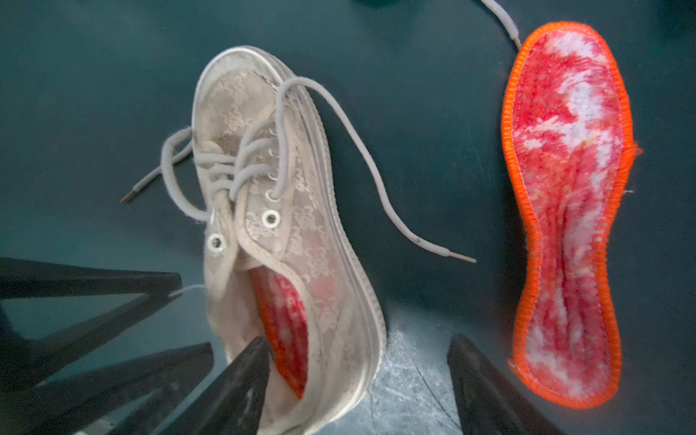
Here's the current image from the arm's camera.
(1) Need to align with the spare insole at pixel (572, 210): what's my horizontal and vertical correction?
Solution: Right by 135 millimeters and up by 20 millimeters.
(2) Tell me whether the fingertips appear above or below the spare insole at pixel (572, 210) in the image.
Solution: Below.
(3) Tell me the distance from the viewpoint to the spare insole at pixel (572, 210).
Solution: Around 155 millimeters.
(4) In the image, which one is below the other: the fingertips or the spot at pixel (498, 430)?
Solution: The spot at pixel (498, 430).
